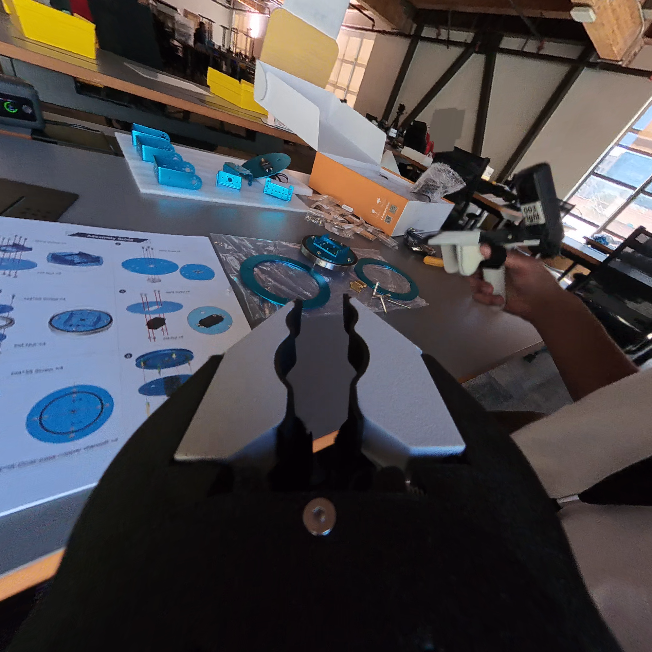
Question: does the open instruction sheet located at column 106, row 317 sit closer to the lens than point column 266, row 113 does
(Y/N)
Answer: Y

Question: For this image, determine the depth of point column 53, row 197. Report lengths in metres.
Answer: Roughly 0.325 metres.

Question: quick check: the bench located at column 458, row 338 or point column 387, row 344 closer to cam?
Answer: Going with point column 387, row 344.

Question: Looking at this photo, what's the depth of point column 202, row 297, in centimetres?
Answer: Close to 28.4 centimetres.

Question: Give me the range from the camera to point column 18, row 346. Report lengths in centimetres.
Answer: 18.4 centimetres or so.

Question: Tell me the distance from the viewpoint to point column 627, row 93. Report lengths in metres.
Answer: It's about 4.255 metres away.

